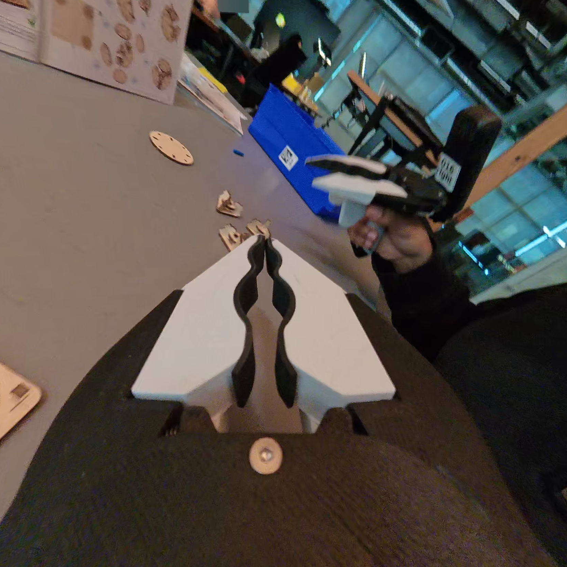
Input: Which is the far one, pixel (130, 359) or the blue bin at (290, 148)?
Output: The blue bin at (290, 148)
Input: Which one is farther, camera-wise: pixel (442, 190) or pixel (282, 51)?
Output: Pixel (282, 51)
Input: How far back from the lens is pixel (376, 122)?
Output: 62.0 inches
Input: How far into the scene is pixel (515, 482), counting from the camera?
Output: 8.3 inches
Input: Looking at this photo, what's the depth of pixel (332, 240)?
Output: 20.4 inches
